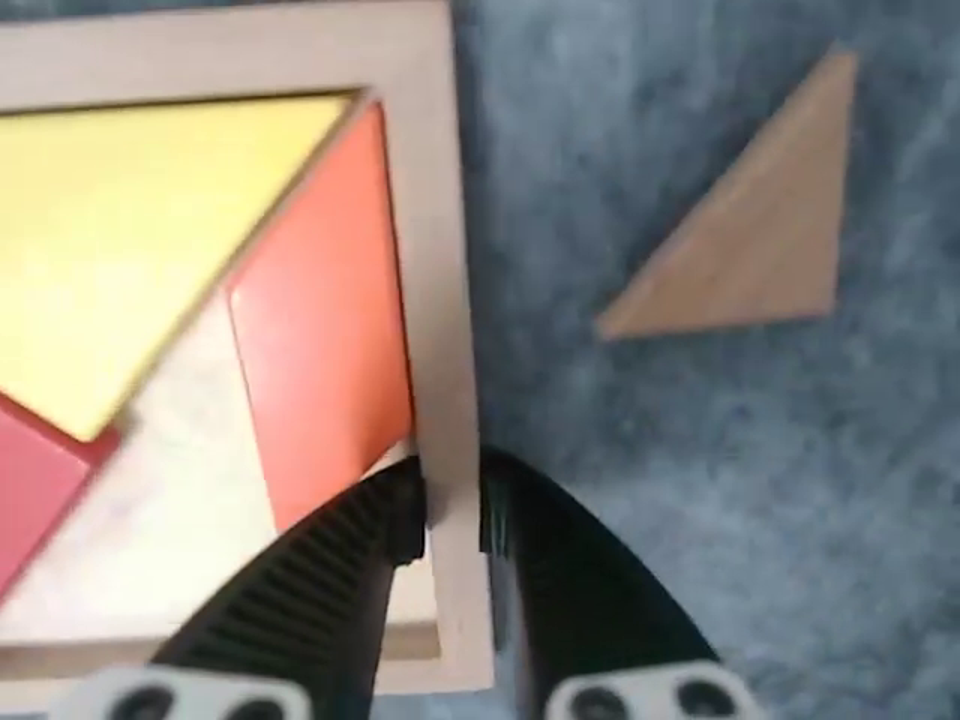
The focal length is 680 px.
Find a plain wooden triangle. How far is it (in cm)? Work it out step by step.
Location: (750, 242)
Opposite edges: (714, 184), (836, 289)
Apparent span = sqrt((836 - 714)^2 + (289 - 184)^2) = 161 px
Physical span ≈ 2.2 cm
Distance = focal length * physical span / apparent span = 680 * 2.2 / 161 = 9.3 cm
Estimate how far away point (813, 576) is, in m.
0.125
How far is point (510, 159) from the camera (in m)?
0.097
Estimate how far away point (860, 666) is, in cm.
13.3
